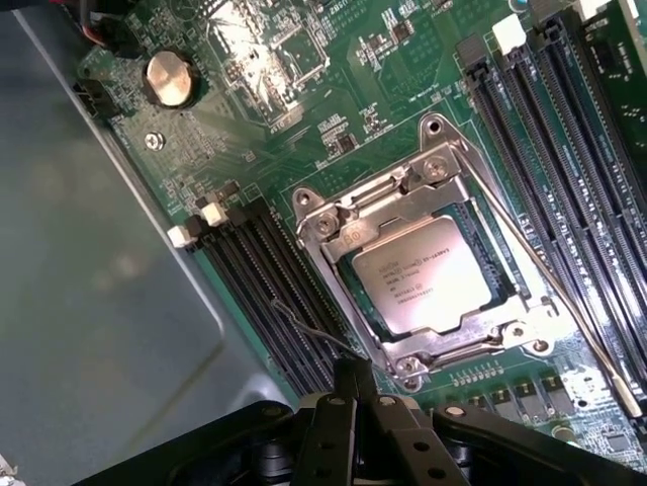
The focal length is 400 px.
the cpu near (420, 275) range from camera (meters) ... 0.15
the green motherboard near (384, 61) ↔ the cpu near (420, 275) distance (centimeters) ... 8
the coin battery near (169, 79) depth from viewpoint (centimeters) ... 15
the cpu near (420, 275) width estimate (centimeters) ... 4
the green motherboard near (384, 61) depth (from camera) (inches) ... 5
